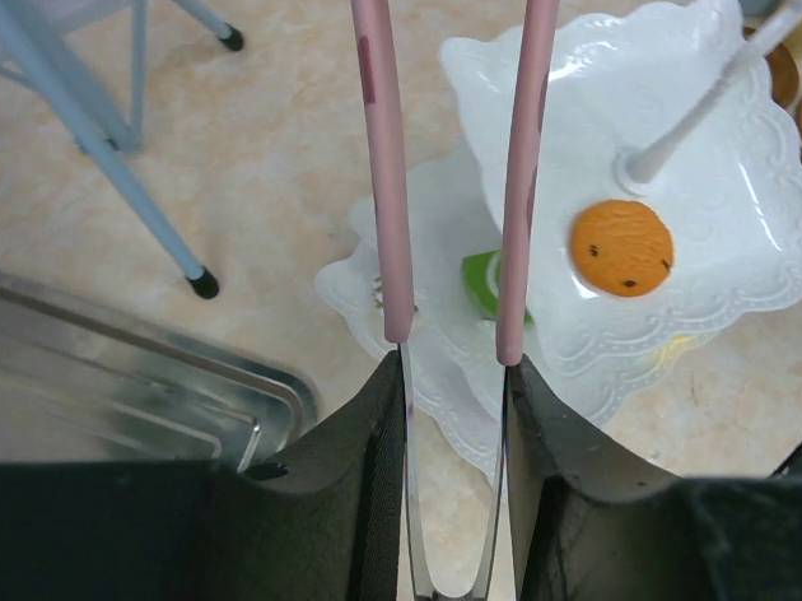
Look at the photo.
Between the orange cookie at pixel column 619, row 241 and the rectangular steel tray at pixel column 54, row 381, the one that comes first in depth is the orange cookie.
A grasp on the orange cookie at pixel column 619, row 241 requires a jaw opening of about 4.3 centimetres.
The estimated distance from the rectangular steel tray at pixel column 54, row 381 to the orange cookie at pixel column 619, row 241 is 43.3 centimetres.
